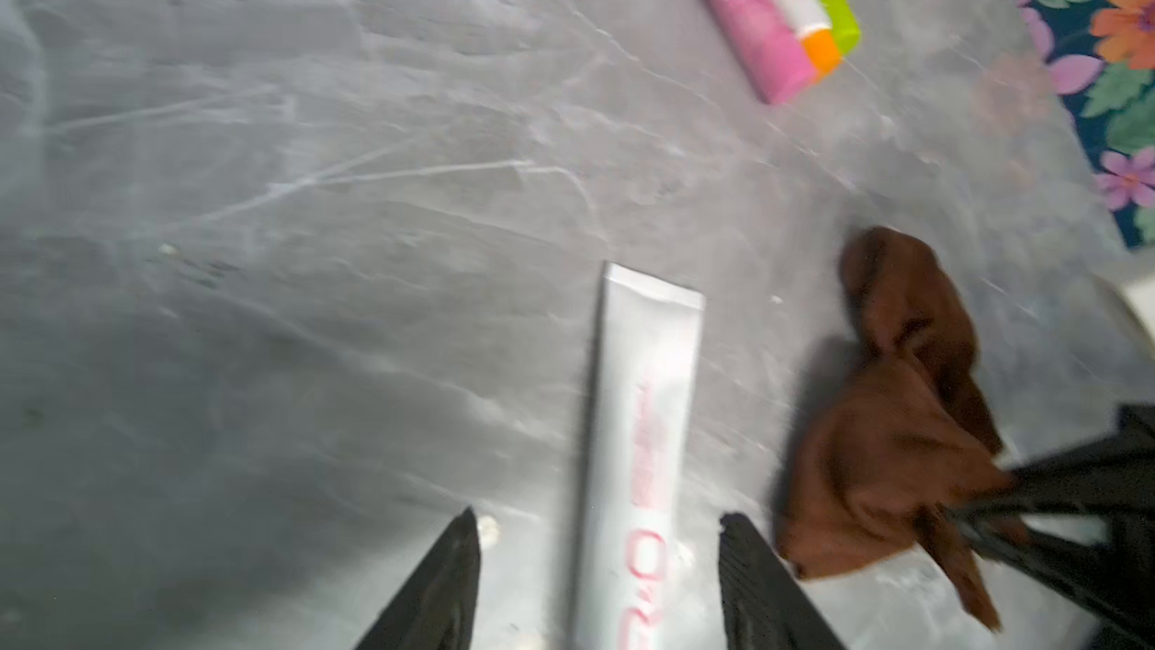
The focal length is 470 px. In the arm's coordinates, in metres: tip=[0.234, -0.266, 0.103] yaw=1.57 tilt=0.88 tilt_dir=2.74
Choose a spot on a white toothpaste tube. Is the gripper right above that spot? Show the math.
White toothpaste tube: pixel (651, 312)
Going straight down, the gripper lands at: (507, 493)
Gap right in the picture ~ 0.061 m
Gap up in the picture ~ 0.069 m
Picture right, in the arm's axes = (cos(yaw), sin(yaw)) = (cos(1.57), sin(1.57)) = (0.001, 1.000)
Picture up, in the arm's axes = (-sin(yaw), cos(yaw)) = (-1.000, 0.001)
Move = gap right * picture right + gap up * picture up = 0.061 * (0.001, 1.000) + 0.069 * (-1.000, 0.001) = (-0.069, 0.061) m
Goal = tip + move = (0.234, -0.266) + (-0.069, 0.061) = (0.165, -0.205) m
Length of the move = sqrt((-0.069)**2 + 0.061**2) = 0.092 m
Lined up (within 0.02 m)? 0.092 >= 0.02, so no
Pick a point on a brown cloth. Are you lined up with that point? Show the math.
Brown cloth: pixel (895, 453)
Going straight down, the gripper lands at: (507, 493)
Gap right in the picture ~ 0.162 m
Gap up in the picture ~ 0.010 m
Picture right, in the arm's axes = (cos(yaw), sin(yaw)) = (cos(1.57), sin(1.57)) = (0.001, 1.000)
Picture up, in the arm's axes = (-sin(yaw), cos(yaw)) = (-1.000, 0.001)
Move = gap right * picture right + gap up * picture up = 0.162 * (0.001, 1.000) + 0.010 * (-1.000, 0.001) = (-0.010, 0.162) m
Goal = tip + move = (0.234, -0.266) + (-0.010, 0.162) = (0.224, -0.104) m
Length of the move = sqrt((-0.010)**2 + 0.162**2) = 0.162 m
Lined up (within 0.02 m)? 0.162 >= 0.02, so no
